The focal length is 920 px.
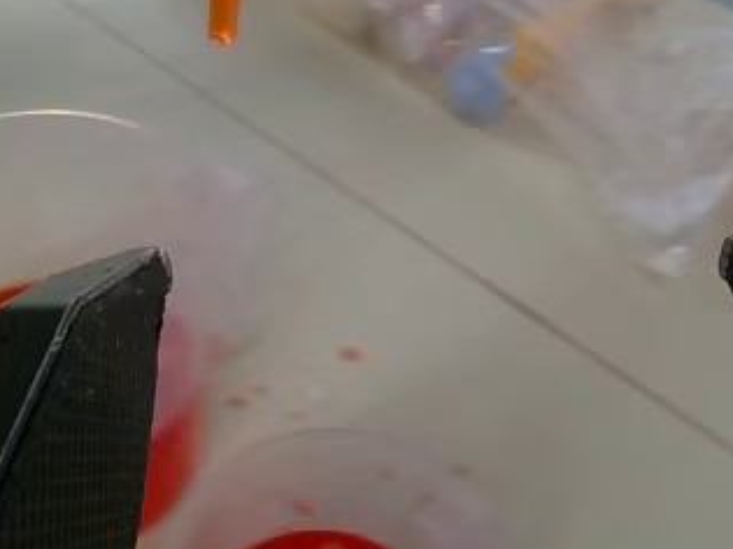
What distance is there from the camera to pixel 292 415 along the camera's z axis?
0.330 metres

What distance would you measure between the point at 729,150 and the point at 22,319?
1.423ft

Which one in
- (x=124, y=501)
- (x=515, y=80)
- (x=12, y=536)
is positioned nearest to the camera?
(x=12, y=536)

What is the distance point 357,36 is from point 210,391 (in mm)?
264

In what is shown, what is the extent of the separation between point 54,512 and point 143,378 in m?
0.025

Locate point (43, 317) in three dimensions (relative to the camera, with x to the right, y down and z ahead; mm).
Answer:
(-27, 4, 76)

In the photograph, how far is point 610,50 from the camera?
1.536ft

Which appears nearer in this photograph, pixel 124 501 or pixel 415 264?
pixel 124 501

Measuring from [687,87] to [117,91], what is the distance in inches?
11.64

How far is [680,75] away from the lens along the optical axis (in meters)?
0.470

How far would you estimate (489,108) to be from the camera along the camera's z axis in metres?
0.481

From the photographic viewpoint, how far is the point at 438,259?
40.9 cm

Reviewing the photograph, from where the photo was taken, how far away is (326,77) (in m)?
0.514

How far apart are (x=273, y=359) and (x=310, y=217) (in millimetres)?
93

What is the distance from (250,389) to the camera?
336mm

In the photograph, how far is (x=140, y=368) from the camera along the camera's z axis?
0.302 feet

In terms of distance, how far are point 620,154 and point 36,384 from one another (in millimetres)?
420

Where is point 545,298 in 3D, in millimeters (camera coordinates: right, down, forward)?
(77, 10, 398)

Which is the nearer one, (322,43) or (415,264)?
(415,264)

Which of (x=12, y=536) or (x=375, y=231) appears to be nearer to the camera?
(x=12, y=536)

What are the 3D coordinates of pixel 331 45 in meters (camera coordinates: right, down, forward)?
(-0.021, -0.137, 0.542)

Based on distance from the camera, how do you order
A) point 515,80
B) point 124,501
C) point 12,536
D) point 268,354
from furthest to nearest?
point 515,80, point 268,354, point 124,501, point 12,536

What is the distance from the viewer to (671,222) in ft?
1.439
